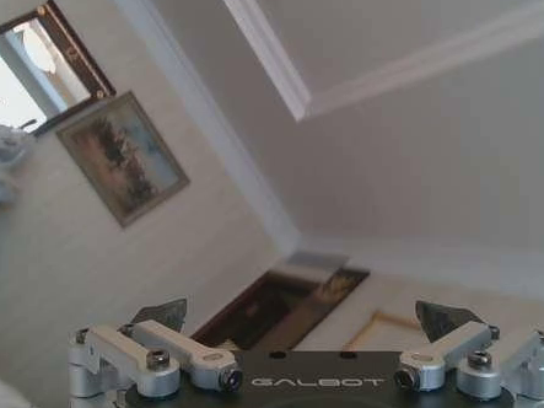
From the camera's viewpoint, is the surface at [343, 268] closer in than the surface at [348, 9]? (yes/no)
no
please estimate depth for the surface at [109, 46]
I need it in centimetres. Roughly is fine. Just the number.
343
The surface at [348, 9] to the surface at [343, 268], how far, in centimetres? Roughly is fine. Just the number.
163
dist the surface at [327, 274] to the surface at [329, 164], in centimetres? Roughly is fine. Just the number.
77
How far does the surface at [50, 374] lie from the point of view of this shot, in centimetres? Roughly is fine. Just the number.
323
